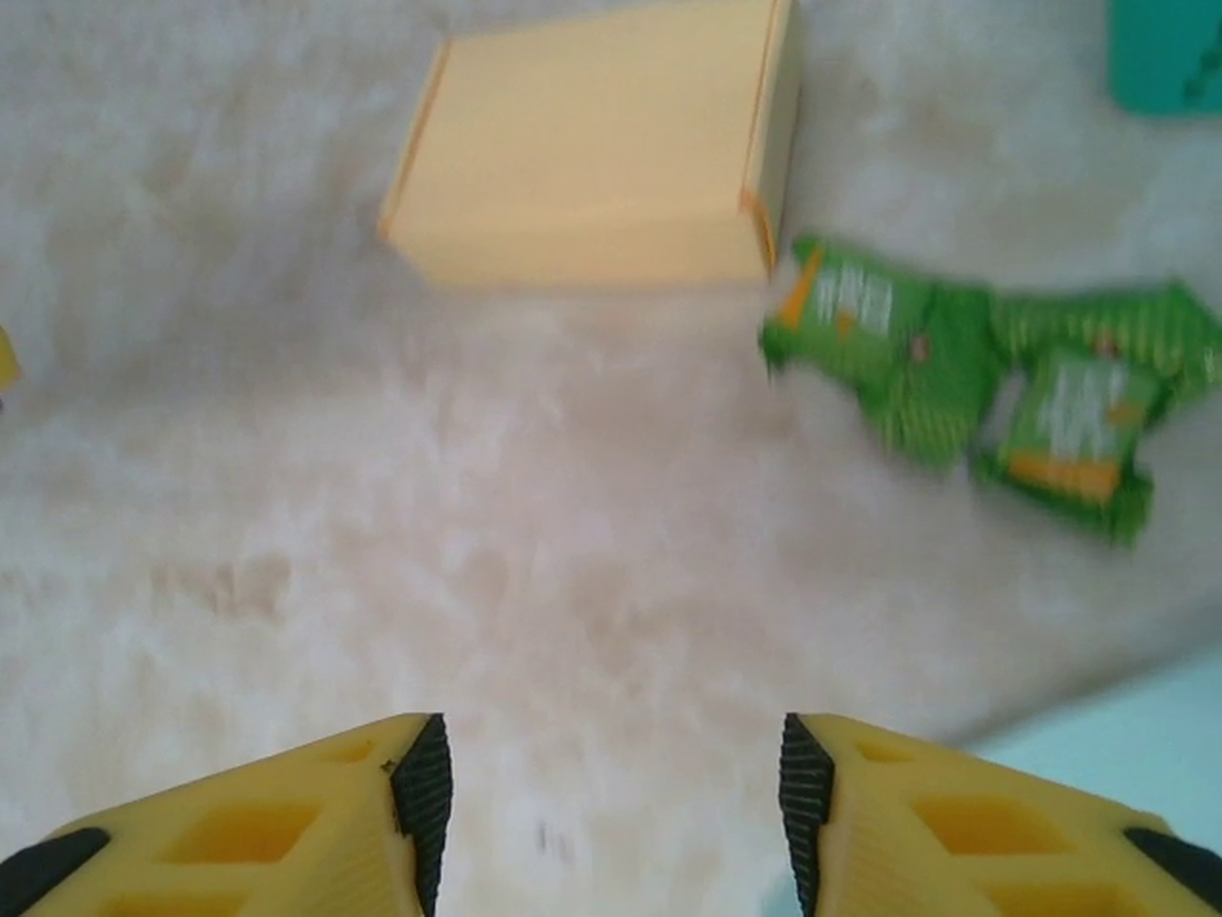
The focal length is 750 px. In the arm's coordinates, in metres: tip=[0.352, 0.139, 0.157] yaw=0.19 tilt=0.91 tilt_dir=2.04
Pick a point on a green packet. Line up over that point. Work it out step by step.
Green packet: at (1089, 405)
Going straight down, the gripper lands at: (780, 774)
Gap right in the image ≈ 0.097 m
Gap up in the image ≈ 0.093 m
Image right, in the arm's axes = (cos(yaw), sin(yaw)) = (cos(0.19), sin(0.19)) = (0.982, 0.189)
Image up, in the arm's axes = (-sin(yaw), cos(yaw)) = (-0.189, 0.982)
Move = gap right · image right + gap up · image up = 0.097 · (0.982, 0.189) + 0.093 · (-0.189, 0.982) = (0.078, 0.110) m
Target = tip + move = (0.352, 0.139) + (0.078, 0.110) = (0.430, 0.249) m
Length of the move = √(0.078² + 0.110²) = 0.135 m
Lined up to begin with (within 0.02 m)? 0.135 ≥ 0.02, so no
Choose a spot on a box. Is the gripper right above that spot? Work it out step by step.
Box: at (604, 151)
Going straight down, the gripper lands at: (780, 774)
Gap right in the image ≈ -0.037 m
Gap up in the image ≈ 0.208 m
Image right, in the arm's axes = (cos(yaw), sin(yaw)) = (cos(0.19), sin(0.19)) = (0.982, 0.189)
Image up, in the arm's axes = (-sin(yaw), cos(yaw)) = (-0.189, 0.982)
Move = gap right · image right + gap up · image up = -0.037 · (0.982, 0.189) + 0.208 · (-0.189, 0.982) = (-0.076, 0.197) m
Target = tip + move = (0.352, 0.139) + (-0.076, 0.197) = (0.276, 0.336) m
Length of the move = √((-0.076)² + 0.197²) = 0.211 m
Lined up (within 0.02 m)? 0.211 ≥ 0.02, so no
